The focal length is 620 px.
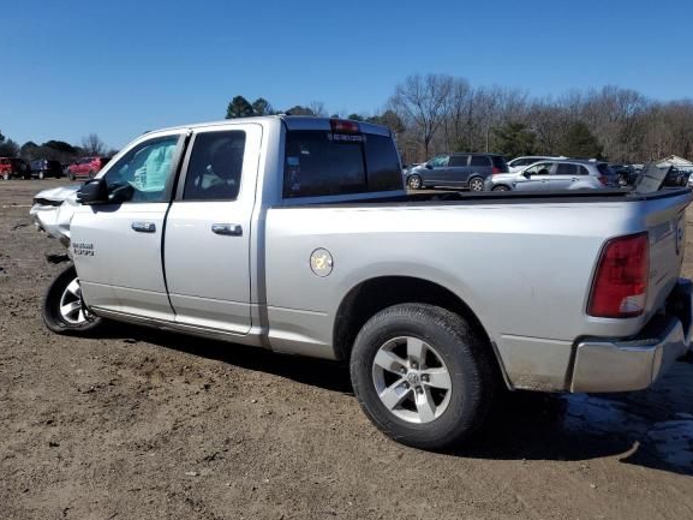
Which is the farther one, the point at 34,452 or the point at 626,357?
the point at 34,452

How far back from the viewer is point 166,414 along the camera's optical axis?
410cm

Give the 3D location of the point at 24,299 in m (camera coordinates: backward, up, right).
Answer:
(-7.22, -0.46, -3.69)

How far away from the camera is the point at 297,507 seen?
3.03m

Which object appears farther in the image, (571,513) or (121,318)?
(121,318)

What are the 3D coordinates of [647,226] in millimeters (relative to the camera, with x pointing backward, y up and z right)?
(-2951, 160, 1439)

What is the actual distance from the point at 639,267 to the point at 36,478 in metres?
3.23

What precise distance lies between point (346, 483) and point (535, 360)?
1.17m

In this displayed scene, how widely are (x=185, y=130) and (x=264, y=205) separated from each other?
1.12 meters

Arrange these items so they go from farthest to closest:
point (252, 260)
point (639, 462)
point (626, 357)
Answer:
point (252, 260) → point (639, 462) → point (626, 357)

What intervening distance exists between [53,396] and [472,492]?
2.96 meters

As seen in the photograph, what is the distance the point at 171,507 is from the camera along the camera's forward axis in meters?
3.02

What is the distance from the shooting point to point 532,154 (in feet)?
242

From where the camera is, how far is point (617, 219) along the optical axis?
289cm

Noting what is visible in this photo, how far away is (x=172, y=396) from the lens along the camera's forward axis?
4414 millimetres

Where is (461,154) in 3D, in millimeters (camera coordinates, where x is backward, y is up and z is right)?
(-33091, 5615, 6130)

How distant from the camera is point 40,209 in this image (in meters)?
6.17

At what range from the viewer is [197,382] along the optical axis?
4.70m

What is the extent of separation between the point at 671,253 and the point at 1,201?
2780cm

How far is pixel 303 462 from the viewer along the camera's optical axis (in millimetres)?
3468

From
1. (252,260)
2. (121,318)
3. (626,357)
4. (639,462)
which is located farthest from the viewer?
(121,318)

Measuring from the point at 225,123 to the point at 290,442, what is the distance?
7.55 feet

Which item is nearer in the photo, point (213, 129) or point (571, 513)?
point (571, 513)
